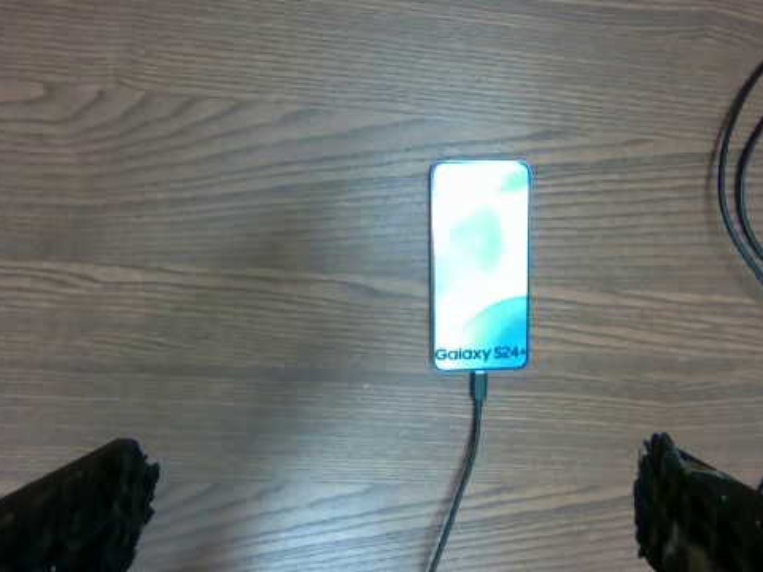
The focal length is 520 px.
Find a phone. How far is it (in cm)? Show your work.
Pixel: (479, 188)
Edges: (480, 161), (480, 371)
Size in pixels = 371 - 161 = 210 px
Actual size: about 15.8 cm
Distance = focal length * actual size / size in pixels = 520 * 15.8 / 210 = 39.1 cm
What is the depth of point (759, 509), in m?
0.069
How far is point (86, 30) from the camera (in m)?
0.354
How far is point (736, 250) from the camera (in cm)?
42.1
